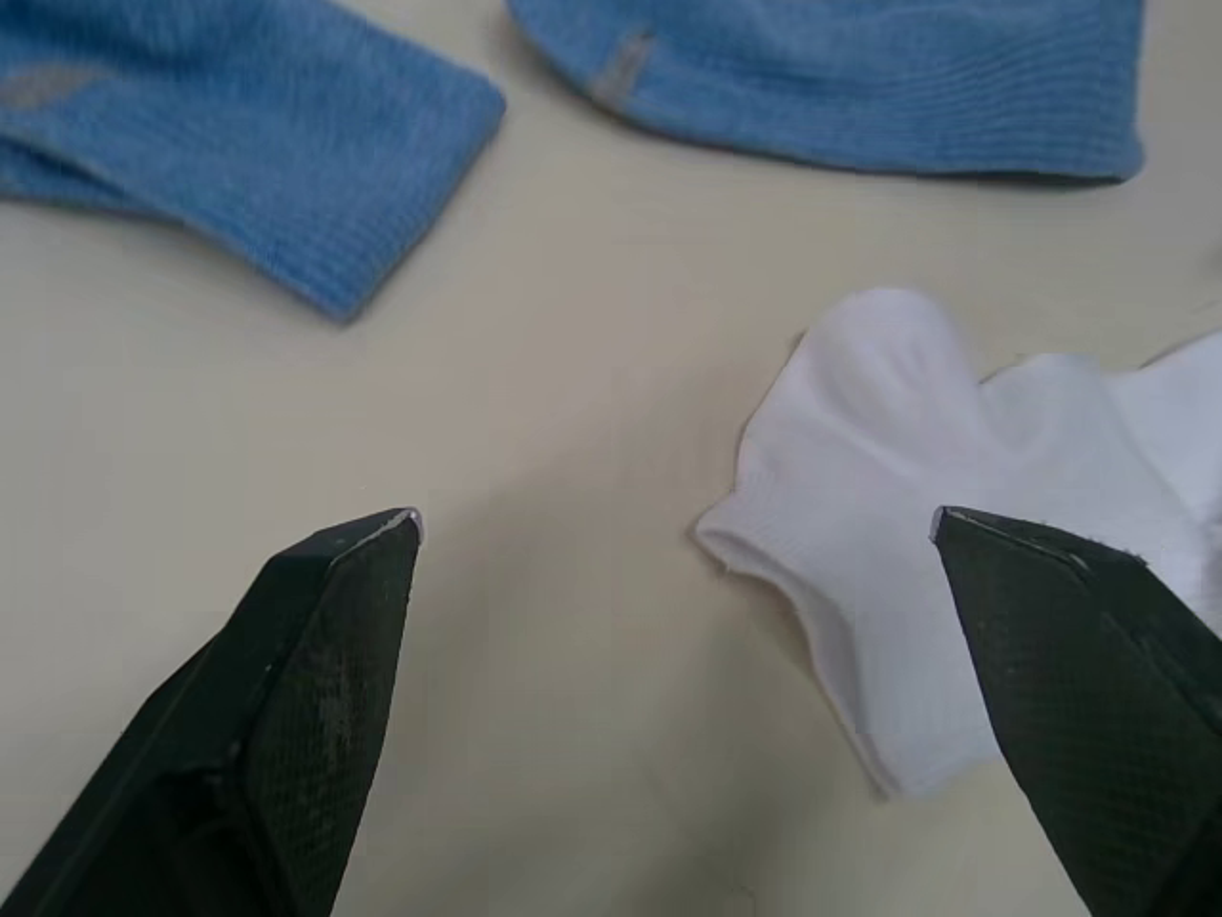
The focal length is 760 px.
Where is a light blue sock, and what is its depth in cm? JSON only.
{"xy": [850, 85], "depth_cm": 21.4}
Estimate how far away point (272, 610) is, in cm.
6.7
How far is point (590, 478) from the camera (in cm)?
14.9
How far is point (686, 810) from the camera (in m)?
0.120
